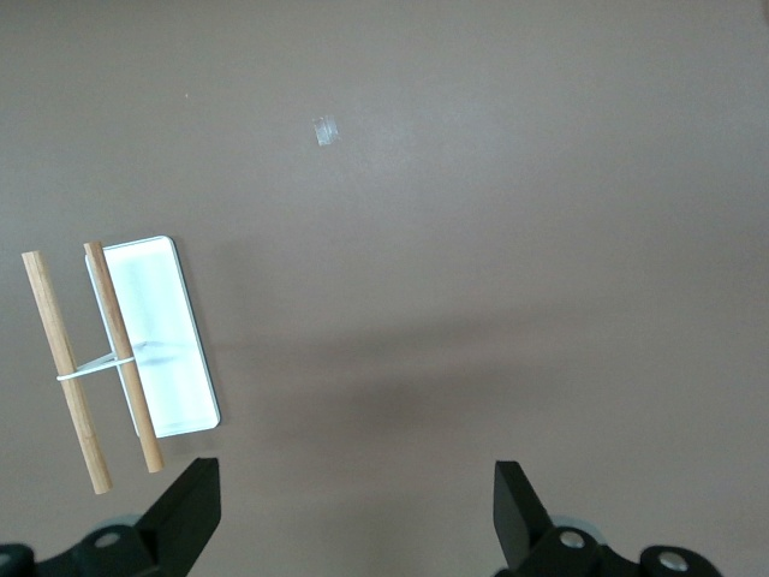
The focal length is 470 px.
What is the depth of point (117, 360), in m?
0.462
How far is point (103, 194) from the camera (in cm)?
54.9
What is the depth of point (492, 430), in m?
0.572
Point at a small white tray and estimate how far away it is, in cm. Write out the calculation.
Position in the image: (145, 271)
Edges: (137, 241), (188, 432)
Size in the image = sqrt((188 - 137)^2 + (432 - 241)^2) = 198 px
Physical size: about 24.4 cm
Depth = focal length * physical size / size in the image = 470 * 24.4 / 198 = 57.9 cm
